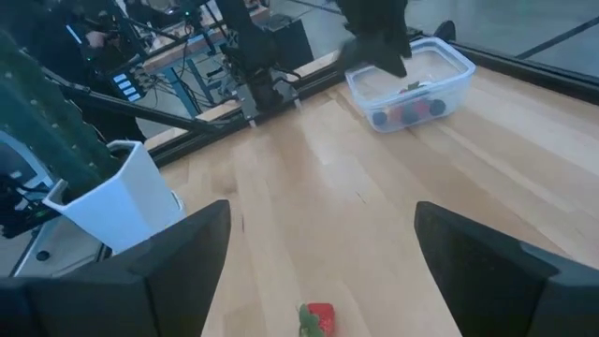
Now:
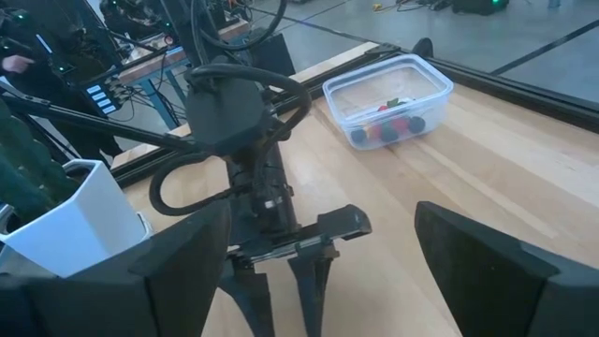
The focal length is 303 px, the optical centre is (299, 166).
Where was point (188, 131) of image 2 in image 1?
[215, 115]
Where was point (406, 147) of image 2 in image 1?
[427, 129]
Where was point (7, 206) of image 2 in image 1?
[62, 181]
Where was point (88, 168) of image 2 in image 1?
[128, 148]
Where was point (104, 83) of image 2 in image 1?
[129, 72]
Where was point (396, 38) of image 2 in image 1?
[418, 22]
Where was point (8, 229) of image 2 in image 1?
[64, 202]
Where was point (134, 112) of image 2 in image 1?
[157, 100]
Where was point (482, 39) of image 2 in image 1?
[510, 21]
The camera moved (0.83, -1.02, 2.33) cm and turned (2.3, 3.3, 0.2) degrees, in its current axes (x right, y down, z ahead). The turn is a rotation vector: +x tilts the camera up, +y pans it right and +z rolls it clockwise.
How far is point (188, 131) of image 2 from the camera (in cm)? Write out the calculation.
In image 1: (215, 115)
Lens distortion: small
Corrected for the turn = (215, 115) rotated by (-2.3, -3.3, -0.2) degrees = (196, 127)
Disparity in x = 196 - 188 = 8 px, too small to triangulate
Depth by eye ~ 75.3 cm
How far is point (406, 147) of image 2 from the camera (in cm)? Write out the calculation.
In image 1: (427, 129)
Lens distortion: small
Corrected for the turn = (427, 129) rotated by (-2.3, -3.3, -0.2) degrees = (406, 142)
Disparity in y = 142 - 147 = -5 px, too small to triangulate
Depth by eye ~ 44.9 cm
